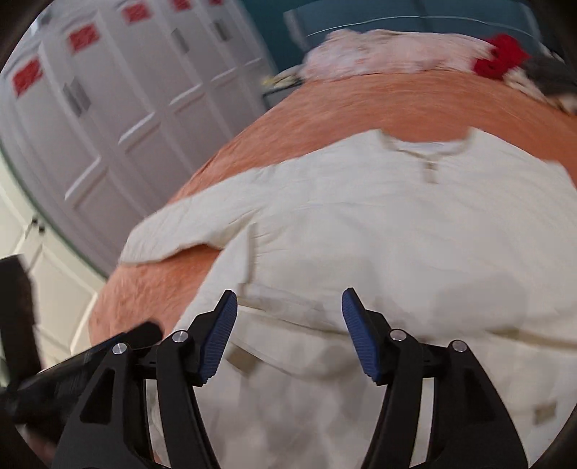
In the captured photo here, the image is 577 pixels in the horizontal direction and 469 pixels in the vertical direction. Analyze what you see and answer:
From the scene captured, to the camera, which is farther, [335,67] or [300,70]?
[300,70]

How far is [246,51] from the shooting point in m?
1.391

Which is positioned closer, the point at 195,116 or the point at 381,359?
the point at 381,359

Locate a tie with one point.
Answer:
[429,159]

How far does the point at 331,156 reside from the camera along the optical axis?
1.150 feet

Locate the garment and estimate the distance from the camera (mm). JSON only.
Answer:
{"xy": [361, 224], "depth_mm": 241}

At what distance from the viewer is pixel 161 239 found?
0.412 meters

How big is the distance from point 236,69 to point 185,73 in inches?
19.02

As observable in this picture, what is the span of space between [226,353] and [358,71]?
1264mm

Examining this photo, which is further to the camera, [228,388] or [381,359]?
[228,388]

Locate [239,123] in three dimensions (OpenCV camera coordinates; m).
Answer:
(-0.371, -0.840, 1.506)

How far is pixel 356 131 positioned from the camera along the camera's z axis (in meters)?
0.445

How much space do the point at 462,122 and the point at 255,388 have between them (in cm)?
58.0

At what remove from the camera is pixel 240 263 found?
0.879 feet

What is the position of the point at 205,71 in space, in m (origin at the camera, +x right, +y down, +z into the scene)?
(-0.575, -1.122, 1.151)

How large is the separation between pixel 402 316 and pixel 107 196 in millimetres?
1257

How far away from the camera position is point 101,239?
0.844 m

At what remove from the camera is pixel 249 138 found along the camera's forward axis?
0.693 m

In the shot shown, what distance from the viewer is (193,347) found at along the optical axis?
7.0 centimetres
